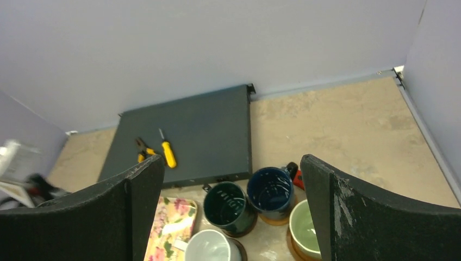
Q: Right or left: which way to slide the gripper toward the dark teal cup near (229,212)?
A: left
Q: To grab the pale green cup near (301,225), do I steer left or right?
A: right
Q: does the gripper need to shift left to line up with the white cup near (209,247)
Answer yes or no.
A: Yes.
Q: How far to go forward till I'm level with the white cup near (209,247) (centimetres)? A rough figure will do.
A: 4
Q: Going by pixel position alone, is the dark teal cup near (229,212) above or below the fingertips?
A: Below.
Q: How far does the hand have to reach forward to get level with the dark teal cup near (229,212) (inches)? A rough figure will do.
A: 4
